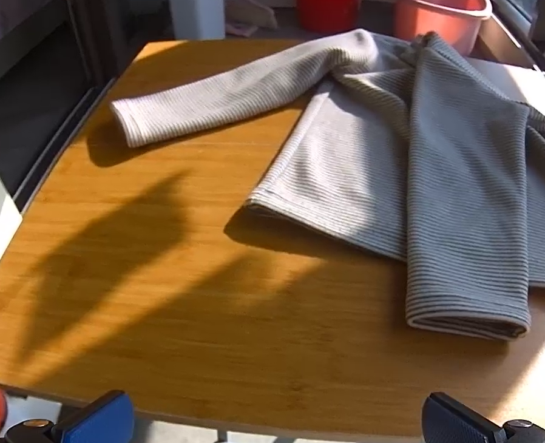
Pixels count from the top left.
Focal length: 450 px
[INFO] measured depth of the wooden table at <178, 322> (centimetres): 32.5
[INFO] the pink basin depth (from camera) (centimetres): 142.9
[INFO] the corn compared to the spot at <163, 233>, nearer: Corn not found.
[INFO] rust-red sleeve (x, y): No rust-red sleeve visible.
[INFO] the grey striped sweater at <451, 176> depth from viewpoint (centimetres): 40.4
